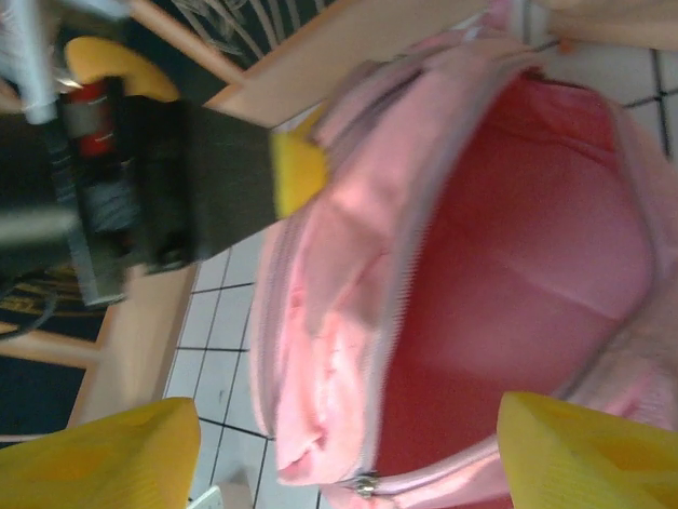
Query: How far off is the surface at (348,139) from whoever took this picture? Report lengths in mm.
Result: 191
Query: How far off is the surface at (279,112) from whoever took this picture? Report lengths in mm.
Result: 729
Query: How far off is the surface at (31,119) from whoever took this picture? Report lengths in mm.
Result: 140
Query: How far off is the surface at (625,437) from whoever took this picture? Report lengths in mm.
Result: 69
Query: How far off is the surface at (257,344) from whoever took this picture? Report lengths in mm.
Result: 212
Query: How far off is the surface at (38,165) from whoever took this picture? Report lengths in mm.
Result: 133
